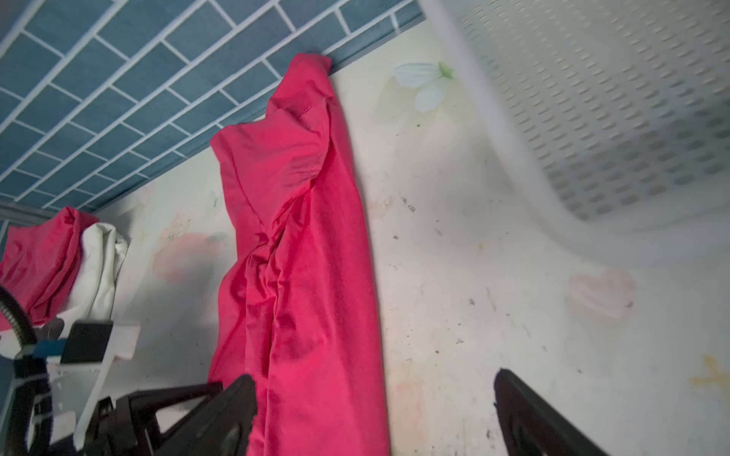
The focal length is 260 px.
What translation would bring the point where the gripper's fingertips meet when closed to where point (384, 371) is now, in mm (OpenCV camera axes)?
(14, 63, 138)

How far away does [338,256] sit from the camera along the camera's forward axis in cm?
26.5

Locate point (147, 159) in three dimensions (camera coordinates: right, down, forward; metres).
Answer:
(-0.457, -0.149, 0.524)

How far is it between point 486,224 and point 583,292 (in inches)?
3.25

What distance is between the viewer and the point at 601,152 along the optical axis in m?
0.204

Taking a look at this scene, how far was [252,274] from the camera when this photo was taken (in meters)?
0.299

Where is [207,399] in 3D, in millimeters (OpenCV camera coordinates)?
(-167, 154, 260)

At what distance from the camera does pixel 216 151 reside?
402 millimetres

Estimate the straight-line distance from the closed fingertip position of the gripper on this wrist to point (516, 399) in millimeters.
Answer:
49

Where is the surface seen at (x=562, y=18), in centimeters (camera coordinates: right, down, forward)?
(18.3, -19.6, 24.5)

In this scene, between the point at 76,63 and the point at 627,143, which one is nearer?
the point at 627,143

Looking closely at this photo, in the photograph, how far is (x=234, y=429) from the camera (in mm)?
78

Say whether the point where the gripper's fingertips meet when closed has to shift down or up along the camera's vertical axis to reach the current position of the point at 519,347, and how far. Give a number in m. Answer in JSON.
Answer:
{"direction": "down", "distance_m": 0.028}

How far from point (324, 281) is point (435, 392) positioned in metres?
0.133

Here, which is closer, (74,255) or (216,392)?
(216,392)

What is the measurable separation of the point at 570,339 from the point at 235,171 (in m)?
0.431

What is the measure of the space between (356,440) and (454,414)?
0.274 feet

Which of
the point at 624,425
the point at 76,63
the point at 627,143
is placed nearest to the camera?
the point at 624,425

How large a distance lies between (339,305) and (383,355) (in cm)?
5.8

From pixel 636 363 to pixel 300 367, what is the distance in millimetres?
259

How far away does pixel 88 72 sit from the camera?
1.205 ft

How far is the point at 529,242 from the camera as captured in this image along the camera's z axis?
8.30 inches

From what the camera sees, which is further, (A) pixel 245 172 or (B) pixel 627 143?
(A) pixel 245 172

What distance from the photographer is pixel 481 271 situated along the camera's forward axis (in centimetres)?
22.1

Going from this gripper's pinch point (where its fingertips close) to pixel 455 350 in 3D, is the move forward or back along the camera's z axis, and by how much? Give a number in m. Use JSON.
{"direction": "forward", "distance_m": 0.119}

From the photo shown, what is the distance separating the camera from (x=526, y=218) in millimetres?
217

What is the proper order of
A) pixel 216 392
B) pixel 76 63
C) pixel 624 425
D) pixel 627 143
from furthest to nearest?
pixel 76 63 → pixel 216 392 → pixel 627 143 → pixel 624 425
